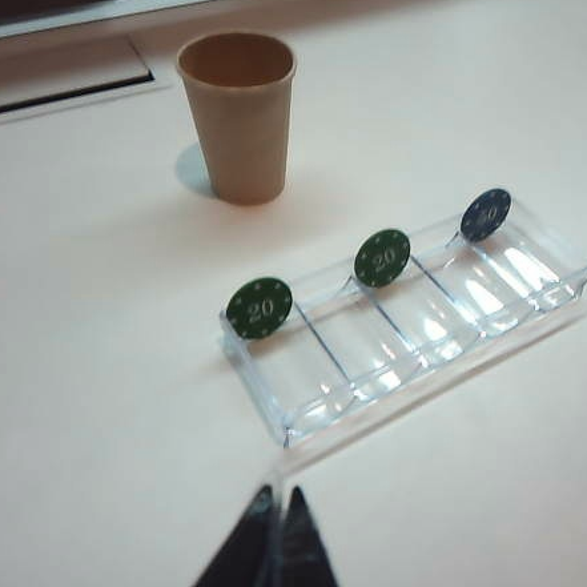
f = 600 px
With the gripper opened to 9.5 centimeters, will the blue chip at 487,213 fit between the fingers?
Yep
